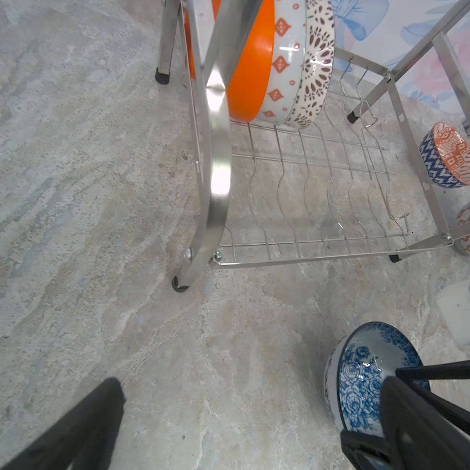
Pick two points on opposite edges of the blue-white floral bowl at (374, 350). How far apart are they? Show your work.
Real size ≈ 10.9 cm
Edges: (337, 429), (394, 327)
Size in pixels = sqrt((394 - 337)^2 + (429 - 327)^2) = 117 px
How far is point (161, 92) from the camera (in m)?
0.308
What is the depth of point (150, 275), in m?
0.241
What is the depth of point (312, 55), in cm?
22.2
